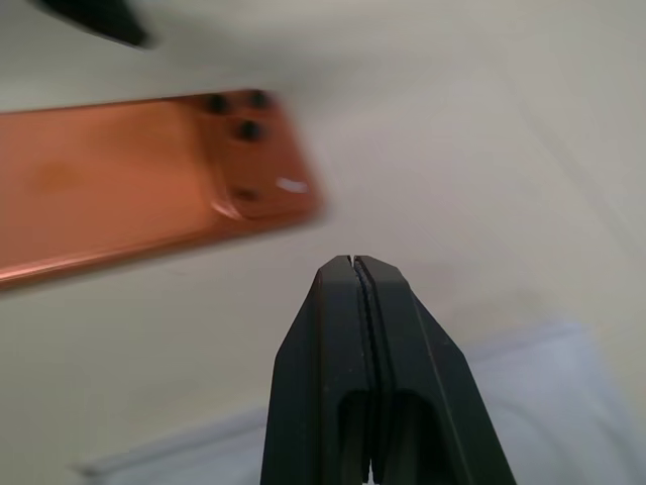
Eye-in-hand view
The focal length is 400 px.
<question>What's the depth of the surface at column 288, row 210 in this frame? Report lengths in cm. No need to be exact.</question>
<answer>17</answer>
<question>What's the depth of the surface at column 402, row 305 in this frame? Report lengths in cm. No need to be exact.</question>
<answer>7</answer>
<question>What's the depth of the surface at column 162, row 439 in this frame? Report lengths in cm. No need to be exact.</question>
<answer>13</answer>
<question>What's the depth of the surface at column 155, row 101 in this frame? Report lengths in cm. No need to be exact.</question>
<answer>18</answer>
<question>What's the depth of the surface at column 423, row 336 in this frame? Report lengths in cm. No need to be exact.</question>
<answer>7</answer>
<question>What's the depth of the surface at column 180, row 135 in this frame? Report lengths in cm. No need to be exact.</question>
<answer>18</answer>
